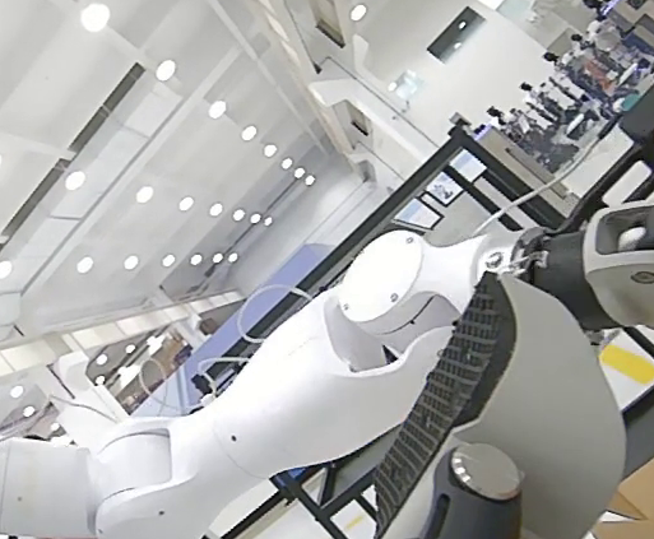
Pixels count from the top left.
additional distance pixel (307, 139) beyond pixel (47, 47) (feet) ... 9.2
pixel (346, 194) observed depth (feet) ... 22.7
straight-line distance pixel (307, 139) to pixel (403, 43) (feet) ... 4.5
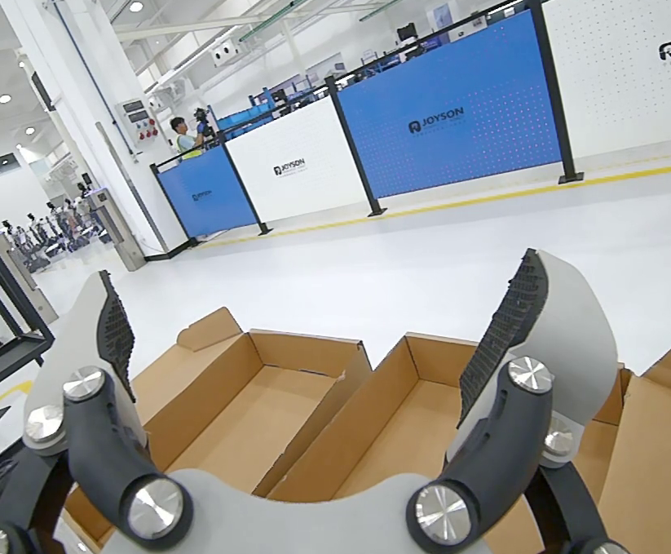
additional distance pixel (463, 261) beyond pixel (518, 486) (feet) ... 6.7
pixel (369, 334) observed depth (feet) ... 6.0
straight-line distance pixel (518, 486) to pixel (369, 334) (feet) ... 5.8
